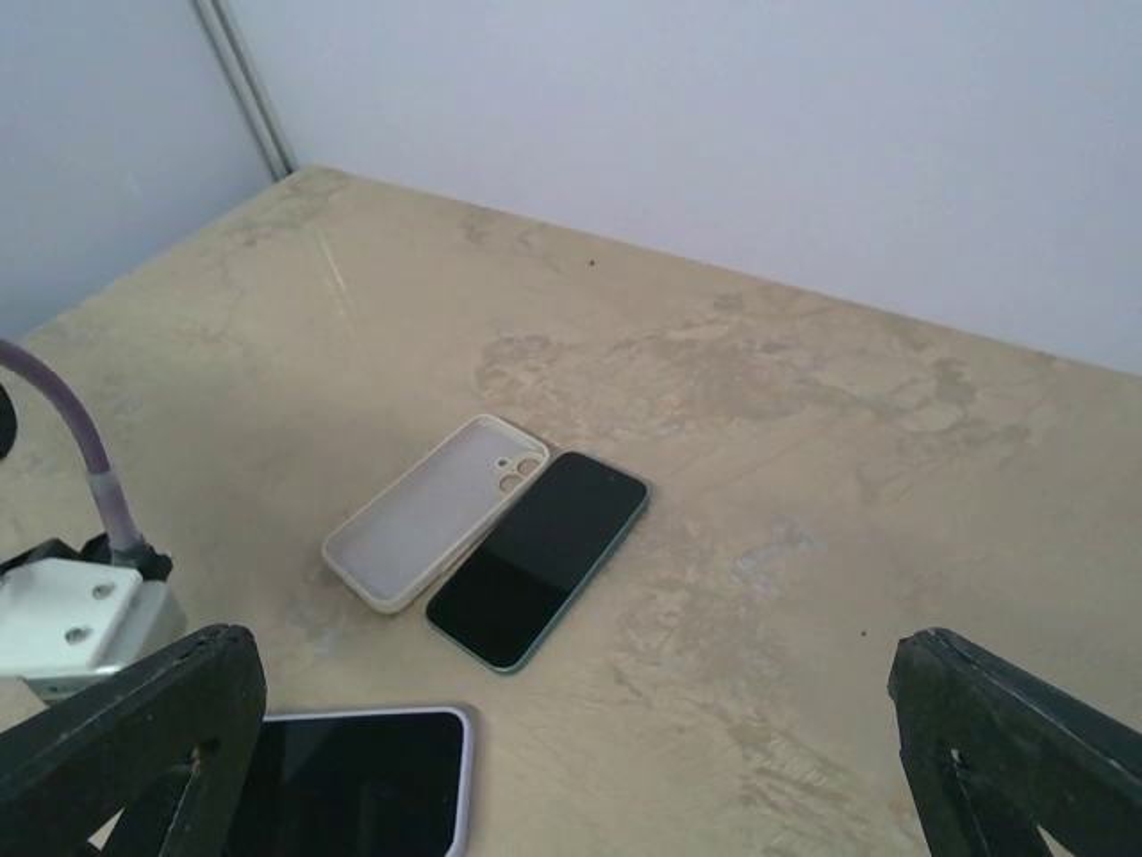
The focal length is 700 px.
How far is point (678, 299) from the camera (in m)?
0.584
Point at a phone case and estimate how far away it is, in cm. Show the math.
Position in the image: (434, 513)
Edge pixels: (350, 586), (523, 434)
Apparent span = sqrt((523 - 350)^2 + (586 - 434)^2) = 230 px
Real span: about 15.4 cm
Depth = focal length * real span / apparent span = 700 * 15.4 / 230 = 46.9 cm
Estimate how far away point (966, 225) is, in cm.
46.6
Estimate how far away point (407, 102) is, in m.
0.700
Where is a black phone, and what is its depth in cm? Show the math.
Position in the image: (509, 593)
Edge pixels: (465, 648), (609, 467)
Apparent span = sqrt((609 - 465)^2 + (648 - 467)^2) = 231 px
Real span: about 14.4 cm
Depth = focal length * real span / apparent span = 700 * 14.4 / 231 = 43.6 cm
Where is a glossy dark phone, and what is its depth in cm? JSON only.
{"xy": [354, 784], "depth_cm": 33.8}
